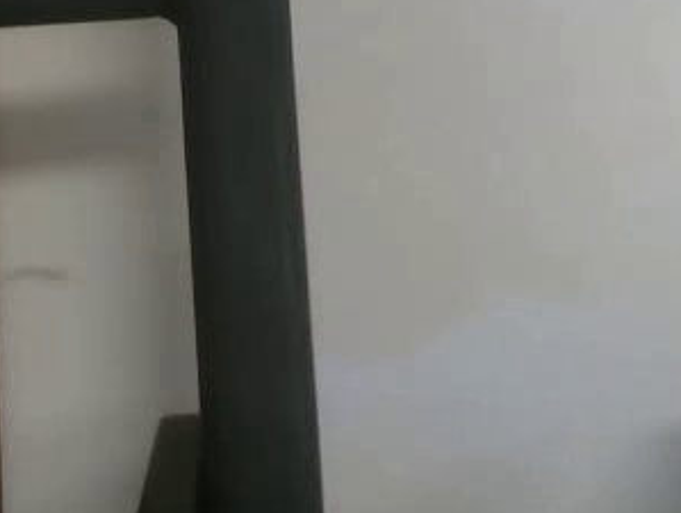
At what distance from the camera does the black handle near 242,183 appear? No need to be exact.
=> 16 cm
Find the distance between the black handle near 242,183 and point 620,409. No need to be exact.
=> 11 cm
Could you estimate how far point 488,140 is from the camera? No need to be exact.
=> 24 cm
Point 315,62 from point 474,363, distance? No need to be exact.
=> 6 cm
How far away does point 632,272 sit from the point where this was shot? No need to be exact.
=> 24 cm
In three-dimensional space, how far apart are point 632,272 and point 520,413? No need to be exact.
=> 3 cm
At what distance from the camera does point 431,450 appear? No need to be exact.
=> 24 cm
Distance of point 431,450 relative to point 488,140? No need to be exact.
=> 5 cm
